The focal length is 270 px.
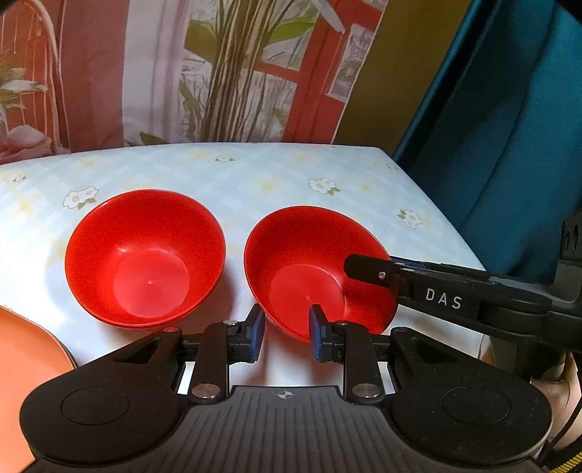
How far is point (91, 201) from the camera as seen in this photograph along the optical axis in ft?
0.806

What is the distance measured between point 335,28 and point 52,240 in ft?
1.601

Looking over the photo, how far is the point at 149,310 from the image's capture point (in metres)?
0.187

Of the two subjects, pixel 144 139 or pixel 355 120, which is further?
pixel 355 120

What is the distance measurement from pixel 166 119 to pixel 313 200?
28.5cm

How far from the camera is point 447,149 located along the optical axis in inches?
17.07

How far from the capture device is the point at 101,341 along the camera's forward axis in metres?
0.163

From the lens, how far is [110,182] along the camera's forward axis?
0.272 meters

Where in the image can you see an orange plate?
(25, 349)

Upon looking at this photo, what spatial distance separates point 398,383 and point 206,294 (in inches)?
4.96

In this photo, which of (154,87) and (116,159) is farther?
(154,87)

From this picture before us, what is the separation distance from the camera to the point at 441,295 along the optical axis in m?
0.119

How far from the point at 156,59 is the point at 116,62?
6.4 cm

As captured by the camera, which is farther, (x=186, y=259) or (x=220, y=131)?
(x=220, y=131)

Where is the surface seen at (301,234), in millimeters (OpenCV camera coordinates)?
(12, -9, 219)

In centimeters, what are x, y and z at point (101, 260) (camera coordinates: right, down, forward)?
(-14.6, 1.2, 18.1)

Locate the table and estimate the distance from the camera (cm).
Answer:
(254, 175), 34.6 cm

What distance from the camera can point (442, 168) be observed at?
448 millimetres

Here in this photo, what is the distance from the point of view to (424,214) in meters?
0.397
